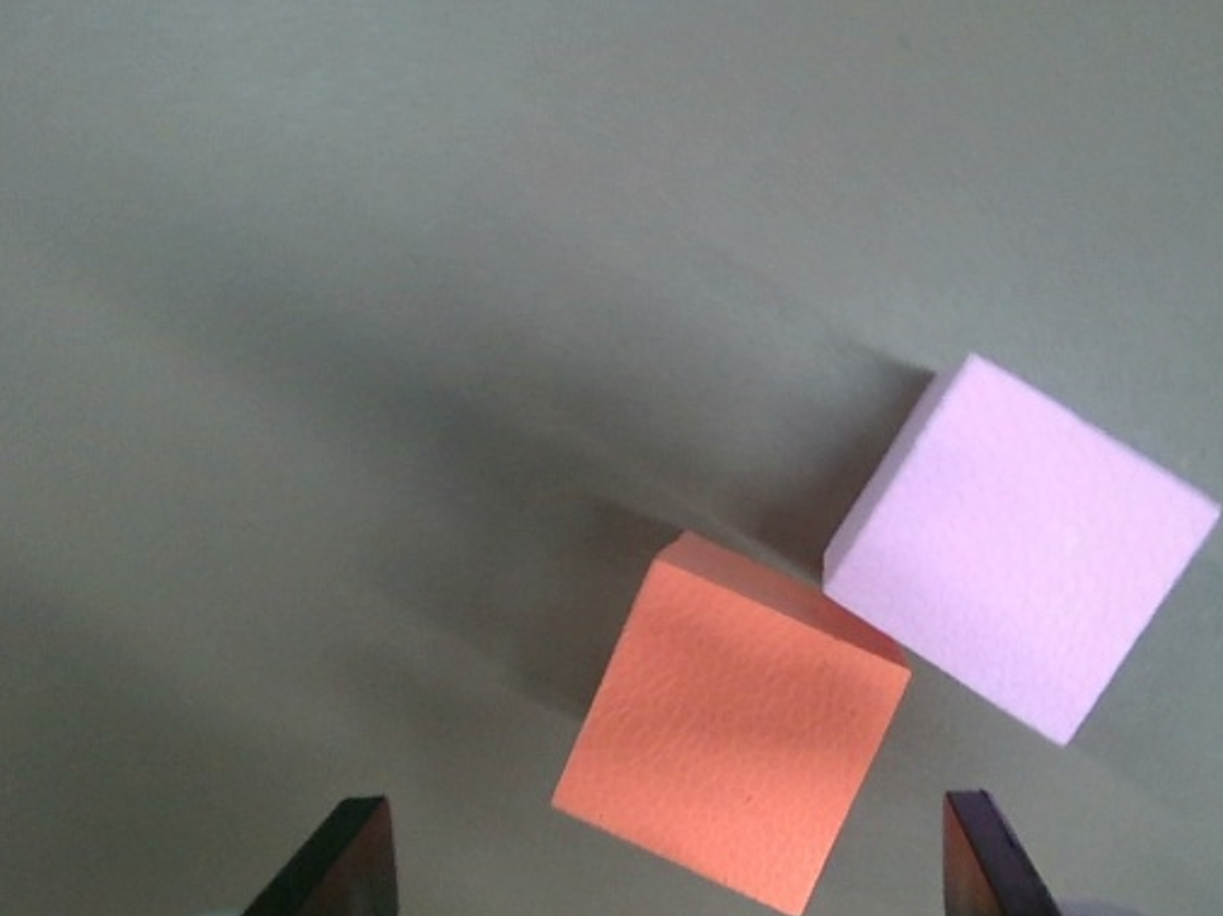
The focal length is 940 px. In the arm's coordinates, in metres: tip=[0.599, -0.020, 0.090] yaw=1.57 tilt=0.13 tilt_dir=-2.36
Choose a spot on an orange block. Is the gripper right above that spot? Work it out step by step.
Orange block: at (745, 702)
Going straight down, the gripper lands at: (696, 738)
Error right in the image ≈ 0.010 m
Error up in the image ≈ 0.009 m
Image right, in the arm's axes = (cos(yaw), sin(yaw)) = (cos(1.57), sin(1.57)) = (0.001, 1.000)
Image up, in the arm's axes = (-sin(yaw), cos(yaw)) = (-1.000, 0.001)
Move = error right × image right + error up × image up = 0.010 × (0.001, 1.000) + 0.009 × (-1.000, 0.001) = (-0.009, 0.010) m
New position = tip + move = (0.599, -0.020) + (-0.009, 0.010) = (0.590, -0.010) m
Length of the move = √((-0.009)² + 0.010²) = 0.013 m
Lined up (within 0.02 m)? 0.013 < 0.02, so yes
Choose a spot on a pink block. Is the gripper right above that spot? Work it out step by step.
Pink block: at (1013, 545)
Going straight down, the gripper lands at: (696, 738)
Error right in the image ≈ 0.067 m
Error up in the image ≈ 0.042 m
Image right, in the arm's axes = (cos(yaw), sin(yaw)) = (cos(1.57), sin(1.57)) = (0.001, 1.000)
Image up, in the arm's axes = (-sin(yaw), cos(yaw)) = (-1.000, 0.001)
Move = error right × image right + error up × image up = 0.067 × (0.001, 1.000) + 0.042 × (-1.000, 0.001) = (-0.042, 0.067) m
New position = tip + move = (0.599, -0.020) + (-0.042, 0.067) = (0.557, 0.047) m
Length of the move = √((-0.042)² + 0.067²) = 0.079 m
Lined up (within 0.02 m)? 0.079 ≥ 0.02, so no
